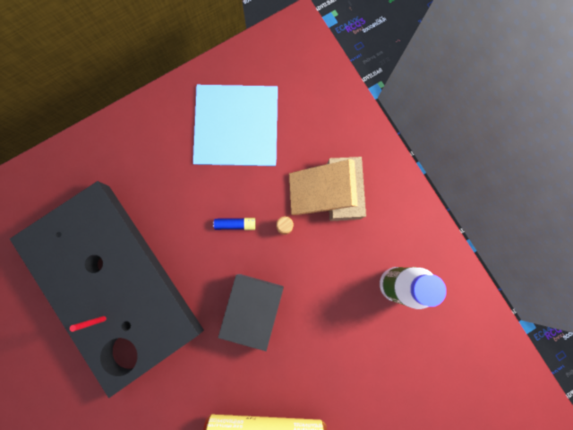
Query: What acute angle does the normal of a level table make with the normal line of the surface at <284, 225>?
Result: Approximately 1 degree.
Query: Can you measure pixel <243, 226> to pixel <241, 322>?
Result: Approximately 11.3 cm.
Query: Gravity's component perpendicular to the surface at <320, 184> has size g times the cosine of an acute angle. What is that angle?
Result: Approximately 41 degrees.
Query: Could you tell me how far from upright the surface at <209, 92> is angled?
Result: Approximately 90 degrees.
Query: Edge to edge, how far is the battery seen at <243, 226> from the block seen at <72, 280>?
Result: Approximately 7.8 cm.
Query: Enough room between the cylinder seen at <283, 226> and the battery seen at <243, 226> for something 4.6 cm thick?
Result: No.
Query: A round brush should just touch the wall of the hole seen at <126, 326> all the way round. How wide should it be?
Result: Approximately 1.1 cm.
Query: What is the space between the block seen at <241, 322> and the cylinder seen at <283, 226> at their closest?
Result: Approximately 6.0 cm.
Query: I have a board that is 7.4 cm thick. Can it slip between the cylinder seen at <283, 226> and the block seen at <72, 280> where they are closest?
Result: Yes.
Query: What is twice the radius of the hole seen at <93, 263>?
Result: Approximately 2.1 cm.
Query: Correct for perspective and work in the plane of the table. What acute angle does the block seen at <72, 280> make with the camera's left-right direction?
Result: Approximately 55 degrees.
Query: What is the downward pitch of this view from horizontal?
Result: Approximately 83 degrees.
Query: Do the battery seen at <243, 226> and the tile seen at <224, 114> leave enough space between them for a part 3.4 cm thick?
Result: Yes.
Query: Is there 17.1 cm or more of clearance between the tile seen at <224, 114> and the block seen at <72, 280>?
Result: No.
